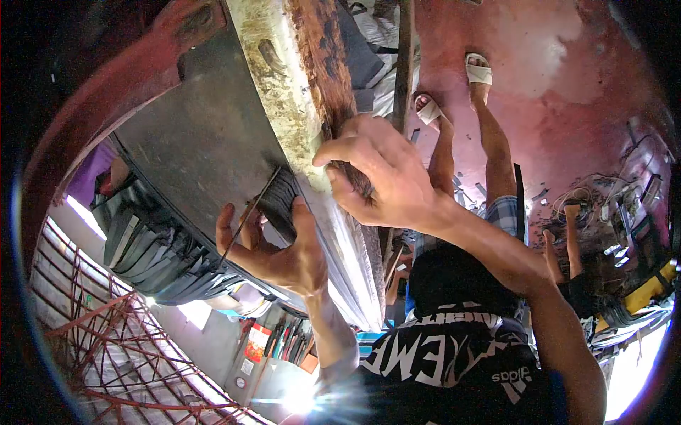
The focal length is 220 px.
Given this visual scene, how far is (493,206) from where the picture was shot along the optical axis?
0.468 m

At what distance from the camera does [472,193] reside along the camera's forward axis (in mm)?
1195

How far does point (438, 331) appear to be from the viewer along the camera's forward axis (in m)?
0.259

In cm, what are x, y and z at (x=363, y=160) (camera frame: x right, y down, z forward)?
(0.8, -3.8, 15.6)

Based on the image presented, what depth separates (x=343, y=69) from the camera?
0.182m

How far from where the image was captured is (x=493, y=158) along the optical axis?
0.537 m

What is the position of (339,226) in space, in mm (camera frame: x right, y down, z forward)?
(-17, 17, 283)

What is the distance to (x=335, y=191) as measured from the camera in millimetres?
195

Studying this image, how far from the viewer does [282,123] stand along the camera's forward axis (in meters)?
0.160

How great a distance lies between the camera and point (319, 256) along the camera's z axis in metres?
0.216

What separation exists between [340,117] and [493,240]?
226 mm

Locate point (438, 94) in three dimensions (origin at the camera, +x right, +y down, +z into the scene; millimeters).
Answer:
(364, -507, 779)

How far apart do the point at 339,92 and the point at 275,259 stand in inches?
6.82

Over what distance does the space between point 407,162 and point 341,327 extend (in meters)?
0.257

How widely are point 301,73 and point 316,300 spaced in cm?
22.8

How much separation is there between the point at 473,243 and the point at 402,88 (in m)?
0.391

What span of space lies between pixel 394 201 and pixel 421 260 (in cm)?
38.9

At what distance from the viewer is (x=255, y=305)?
1.283m
